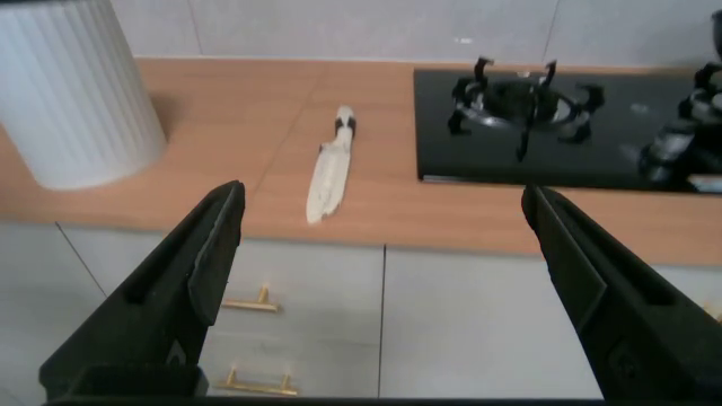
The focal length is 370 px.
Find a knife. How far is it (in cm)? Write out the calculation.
Position in the image: (331, 170)
Opposite edges: (316, 162), (347, 168)
Apparent size = √((347 − 316)² + (168 − 162)²) = 32 px
Real size ≈ 4.0 cm
Depth = focal length × real size / apparent size = 370 × 4.0 / 32 = 46.2 cm
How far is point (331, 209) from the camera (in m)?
0.402
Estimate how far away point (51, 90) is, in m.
0.377
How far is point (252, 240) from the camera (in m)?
0.430
